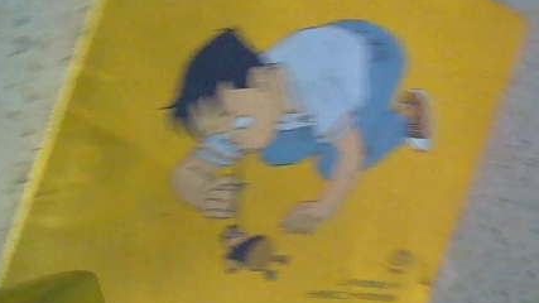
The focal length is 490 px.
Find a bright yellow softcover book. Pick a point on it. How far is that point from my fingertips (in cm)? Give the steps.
Where the fingertips would meet: pixel (343, 298), depth ≈ 9.3 cm
Bright yellow softcover book: pixel (284, 90), depth ≈ 16.3 cm
Forward = object depth − fingertip depth = 16.3 − 9.3 = 7.0 cm
Right of the fingertips ≈ -1.9 cm
Down from the fingertips ≈ -4.3 cm
Straight-line distance = √(forward² + right² + down²) = √(7.0² + (-1.9)² + (-4.3)²) = 8.4 cm
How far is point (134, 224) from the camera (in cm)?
15.0
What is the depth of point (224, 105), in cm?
15.6
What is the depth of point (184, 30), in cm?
14.9
